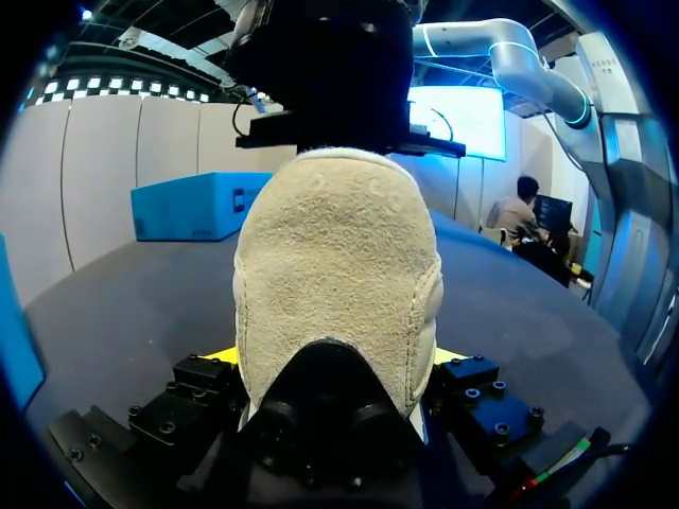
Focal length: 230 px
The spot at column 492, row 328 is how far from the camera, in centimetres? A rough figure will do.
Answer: 17 cm.
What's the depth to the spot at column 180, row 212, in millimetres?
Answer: 388 mm.
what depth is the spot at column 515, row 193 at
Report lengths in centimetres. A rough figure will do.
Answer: 164 cm.
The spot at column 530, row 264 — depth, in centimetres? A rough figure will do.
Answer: 33 cm.
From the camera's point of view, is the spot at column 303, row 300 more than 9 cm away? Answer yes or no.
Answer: No.
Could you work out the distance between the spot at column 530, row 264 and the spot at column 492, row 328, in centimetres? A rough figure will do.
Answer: 30 cm.
